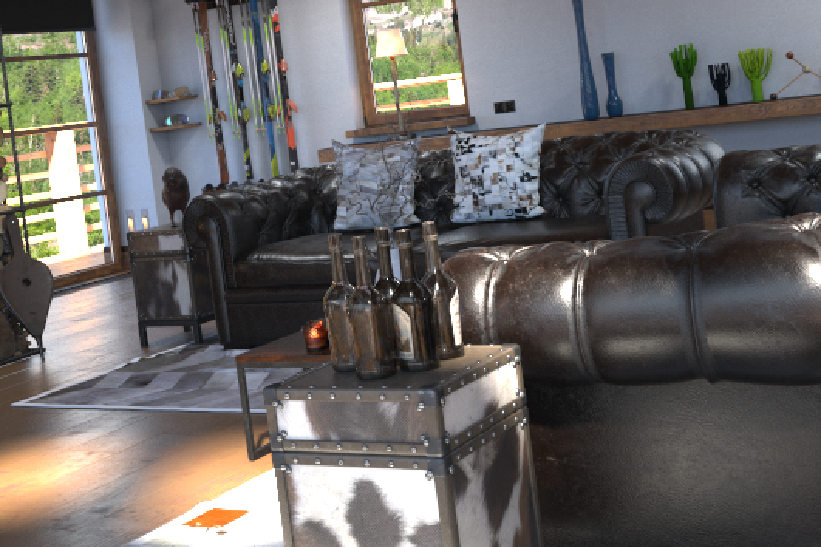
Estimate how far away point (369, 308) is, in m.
2.74
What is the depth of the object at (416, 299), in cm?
280.1
